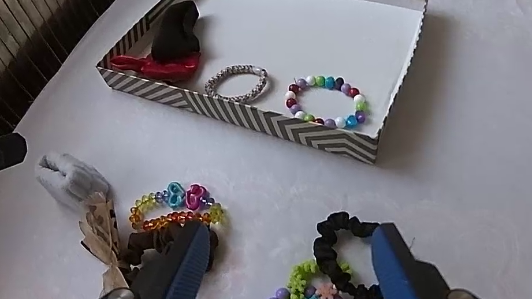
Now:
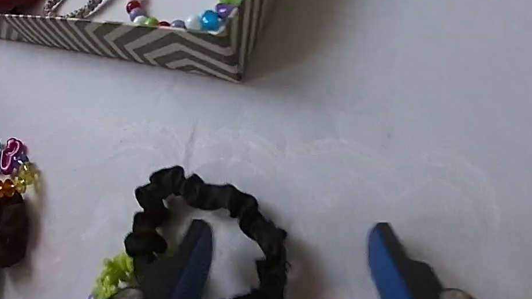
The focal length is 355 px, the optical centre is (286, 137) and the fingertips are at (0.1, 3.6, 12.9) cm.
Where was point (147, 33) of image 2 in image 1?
[323, 130]
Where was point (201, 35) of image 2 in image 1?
[361, 136]
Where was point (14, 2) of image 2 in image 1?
[176, 77]
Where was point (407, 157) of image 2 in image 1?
[470, 214]
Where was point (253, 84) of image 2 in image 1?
[382, 166]
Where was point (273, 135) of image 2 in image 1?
[396, 198]
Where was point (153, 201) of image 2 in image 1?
[330, 231]
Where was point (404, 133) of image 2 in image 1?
[469, 200]
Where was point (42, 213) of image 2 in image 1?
[228, 239]
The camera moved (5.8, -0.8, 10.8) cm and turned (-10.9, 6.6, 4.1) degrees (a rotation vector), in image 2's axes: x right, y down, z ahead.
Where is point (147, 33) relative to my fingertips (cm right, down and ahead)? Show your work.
Same point in image 1: (323, 130)
Lens distortion: too large to triangulate
Depth by eye ≈ 14.6 cm
Right of the camera ≈ -6.3 cm
Down from the camera ≈ -4.7 cm
From the fingertips = (right, down, depth) - fingertips = (-6.3, -4.7, 14.6) - (0.1, 3.6, 12.9) = (-6.4, -8.3, 1.7) cm
If I closed now, would that point be between the fingertips? no
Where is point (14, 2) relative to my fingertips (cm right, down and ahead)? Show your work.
Same point in image 1: (176, 77)
Lens distortion: too large to triangulate
Depth by eye ≈ 19.8 cm
Right of the camera ≈ -21.0 cm
Down from the camera ≈ -10.4 cm
From the fingertips = (right, down, depth) - fingertips = (-21.0, -10.4, 19.8) - (0.1, 3.6, 12.9) = (-21.1, -14.0, 6.9) cm
If I closed now, would that point be between the fingertips? no
